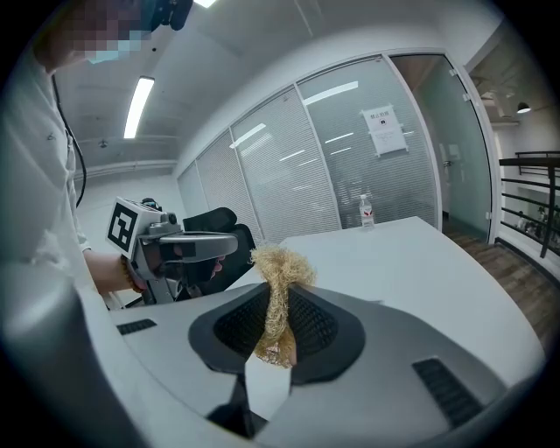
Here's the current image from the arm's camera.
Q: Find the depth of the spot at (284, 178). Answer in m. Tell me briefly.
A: Along the camera's viewing axis, the spot at (284, 178) is 1.39 metres out.
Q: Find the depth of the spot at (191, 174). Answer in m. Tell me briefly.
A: Along the camera's viewing axis, the spot at (191, 174) is 2.10 metres out.
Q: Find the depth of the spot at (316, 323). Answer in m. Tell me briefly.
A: Along the camera's viewing axis, the spot at (316, 323) is 0.07 metres out.
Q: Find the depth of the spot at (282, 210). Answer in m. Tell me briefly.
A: Along the camera's viewing axis, the spot at (282, 210) is 1.50 metres out.
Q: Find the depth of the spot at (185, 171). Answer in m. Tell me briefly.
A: Along the camera's viewing axis, the spot at (185, 171) is 2.16 metres out.
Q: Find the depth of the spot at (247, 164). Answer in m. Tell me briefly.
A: Along the camera's viewing axis, the spot at (247, 164) is 1.54 metres out.
